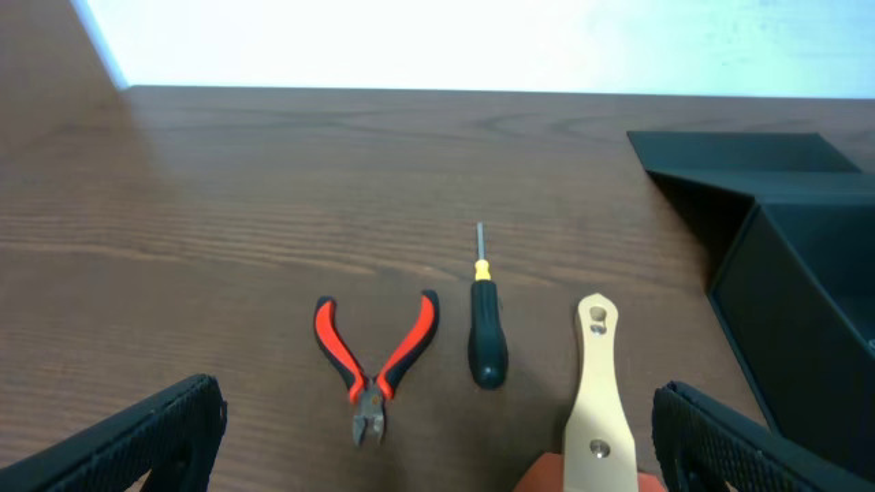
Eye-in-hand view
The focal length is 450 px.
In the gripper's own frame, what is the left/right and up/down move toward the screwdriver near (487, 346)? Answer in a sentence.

It's 3 cm right and 10 cm down in the gripper's frame.

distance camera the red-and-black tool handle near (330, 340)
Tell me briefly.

I'd say 28 cm.

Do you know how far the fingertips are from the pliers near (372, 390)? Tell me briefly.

Close to 17 cm.

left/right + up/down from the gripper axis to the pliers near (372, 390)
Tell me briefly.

Move 4 cm left and 11 cm down.

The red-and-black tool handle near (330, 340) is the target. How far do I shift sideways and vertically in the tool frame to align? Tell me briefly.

Shift 7 cm left and 10 cm down.

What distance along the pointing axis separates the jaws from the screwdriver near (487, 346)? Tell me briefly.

Close to 14 cm.

